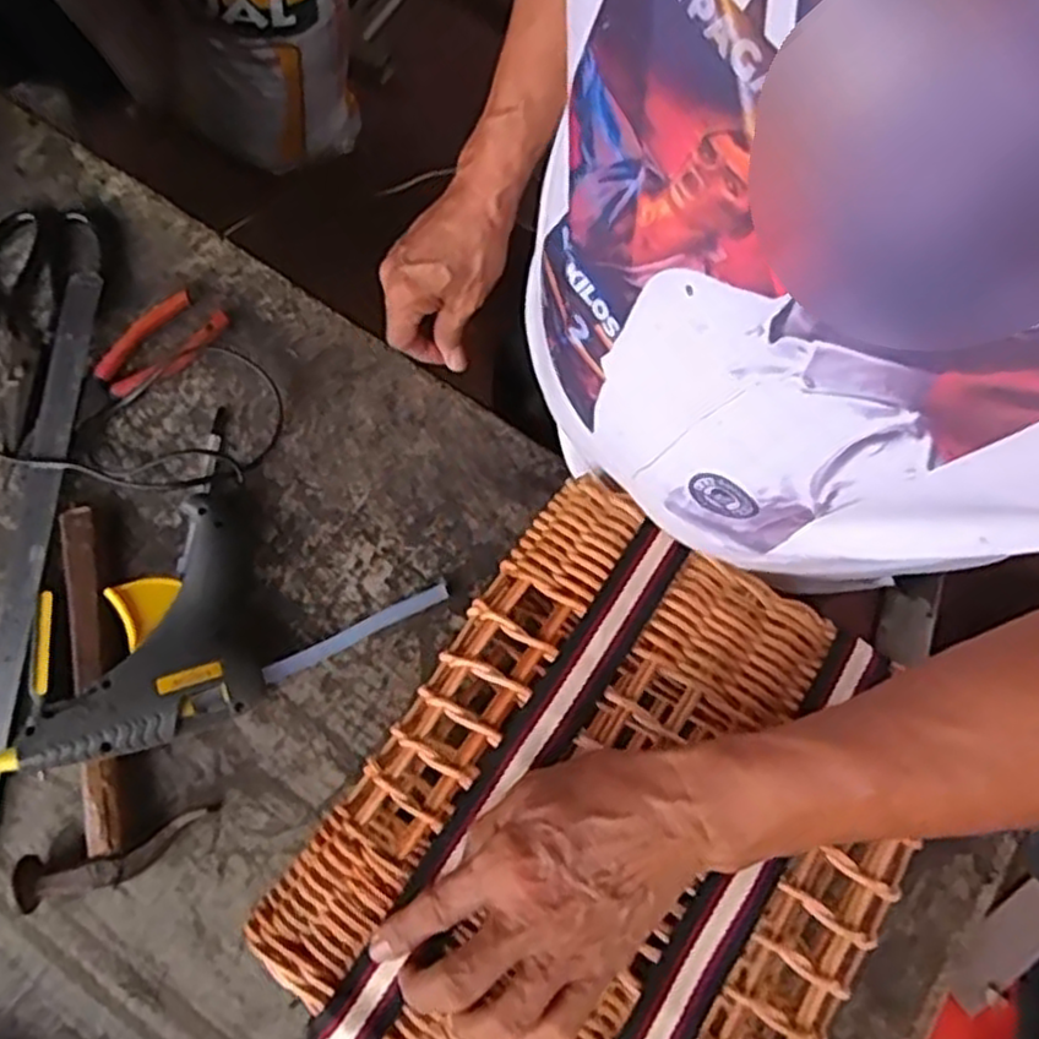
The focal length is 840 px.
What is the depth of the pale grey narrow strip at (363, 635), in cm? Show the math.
Edges: (264, 681), (448, 589)
Actual size: about 13.7 cm
Apparent size = sqrt((448 - 264)^2 + (681 - 589)^2) = 206 px
Distance from the camera = focal length * actual size / apparent size = 840 * 13.7 / 206 = 55.9 cm
